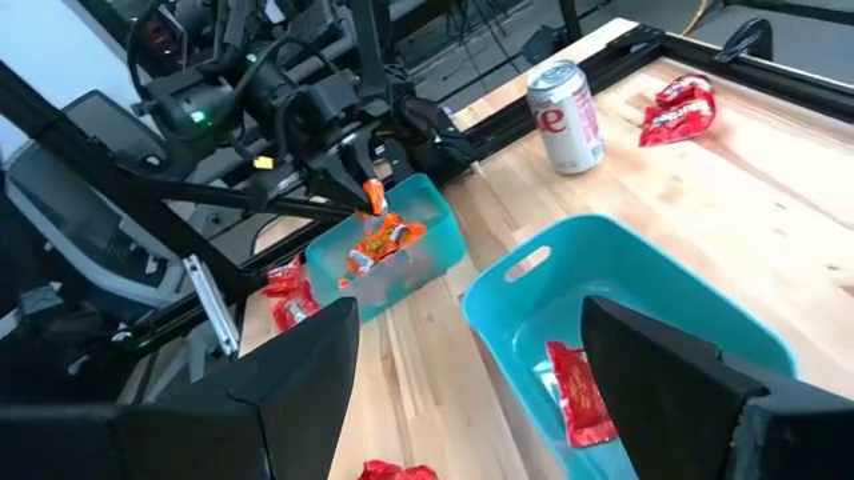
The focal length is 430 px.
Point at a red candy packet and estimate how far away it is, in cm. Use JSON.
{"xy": [591, 428], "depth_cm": 31.9}
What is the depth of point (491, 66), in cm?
294.6
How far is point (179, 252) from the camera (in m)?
0.613
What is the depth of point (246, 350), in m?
0.596
